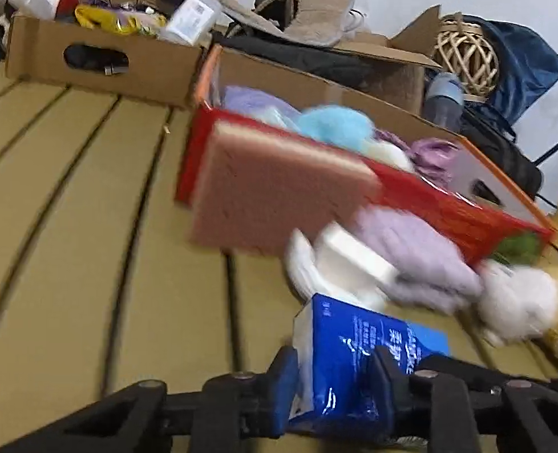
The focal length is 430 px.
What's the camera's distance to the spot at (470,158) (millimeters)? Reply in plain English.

The spot at (470,158) lies at roughly 470 millimeters from the camera.

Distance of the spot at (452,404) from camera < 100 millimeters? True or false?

True.

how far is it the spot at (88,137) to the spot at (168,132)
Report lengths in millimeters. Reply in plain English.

Measured in 3D, the distance from the spot at (88,137) to the spot at (168,132) is 77 millimeters.

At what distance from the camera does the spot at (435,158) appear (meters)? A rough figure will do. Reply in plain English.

Looking through the camera, the spot at (435,158) is about 0.45 meters away.

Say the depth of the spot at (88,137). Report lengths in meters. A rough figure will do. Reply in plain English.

From where the picture was taken, the spot at (88,137) is about 0.32 meters away.

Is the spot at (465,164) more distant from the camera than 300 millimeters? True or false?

True.

